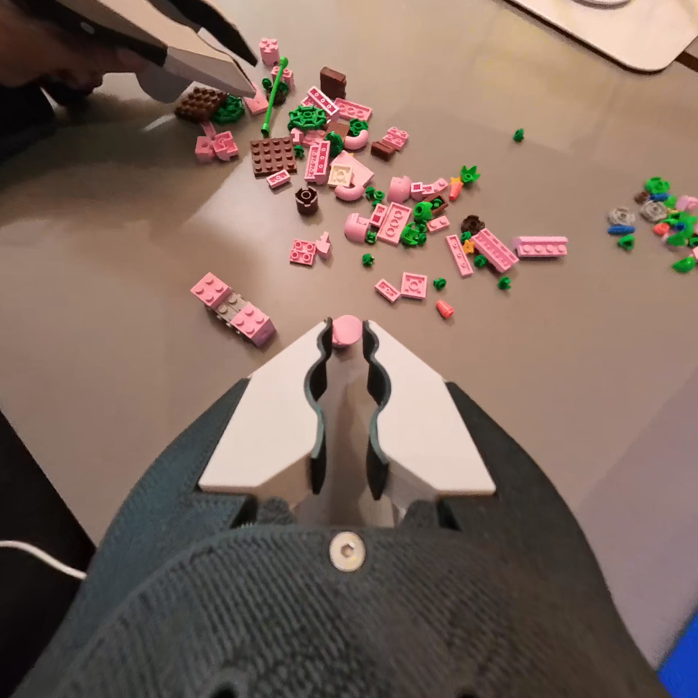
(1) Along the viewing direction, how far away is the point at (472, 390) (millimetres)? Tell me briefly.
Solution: The depth of the point at (472, 390) is 179 millimeters.
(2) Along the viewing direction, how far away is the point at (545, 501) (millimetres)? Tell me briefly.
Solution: The depth of the point at (545, 501) is 61 millimeters.
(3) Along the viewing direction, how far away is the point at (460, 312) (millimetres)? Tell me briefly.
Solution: The depth of the point at (460, 312) is 194 millimeters.
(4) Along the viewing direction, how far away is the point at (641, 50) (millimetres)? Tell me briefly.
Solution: The depth of the point at (641, 50) is 269 millimeters.
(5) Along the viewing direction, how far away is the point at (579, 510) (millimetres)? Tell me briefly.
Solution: The depth of the point at (579, 510) is 161 millimeters.
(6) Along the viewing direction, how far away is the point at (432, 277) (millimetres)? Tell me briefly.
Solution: The depth of the point at (432, 277) is 201 millimeters.
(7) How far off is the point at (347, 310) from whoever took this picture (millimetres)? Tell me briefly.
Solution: The point at (347, 310) sits 192 millimeters from the camera.
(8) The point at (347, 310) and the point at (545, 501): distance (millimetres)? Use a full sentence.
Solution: The actual distance between the point at (347, 310) and the point at (545, 501) is close to 149 millimeters.
